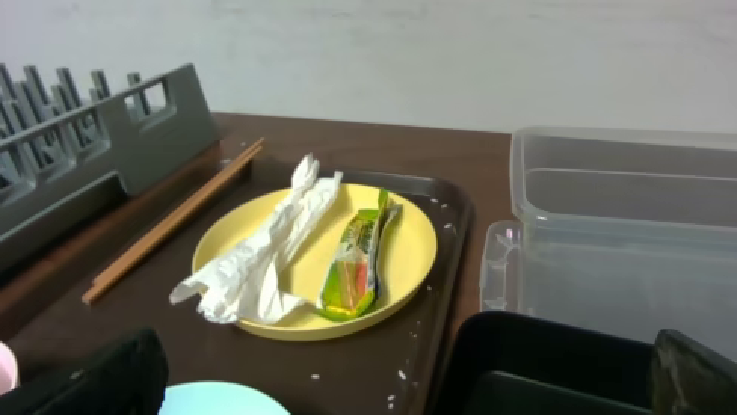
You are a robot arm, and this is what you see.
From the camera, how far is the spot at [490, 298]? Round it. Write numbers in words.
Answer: fourteen inches
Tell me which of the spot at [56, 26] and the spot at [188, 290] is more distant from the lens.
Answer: the spot at [56, 26]
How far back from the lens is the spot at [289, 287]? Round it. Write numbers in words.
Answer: fifteen inches
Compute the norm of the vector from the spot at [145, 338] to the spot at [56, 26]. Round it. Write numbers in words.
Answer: thirty-two inches
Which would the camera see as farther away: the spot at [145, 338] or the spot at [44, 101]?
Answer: the spot at [44, 101]
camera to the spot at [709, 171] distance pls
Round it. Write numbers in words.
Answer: thirteen inches
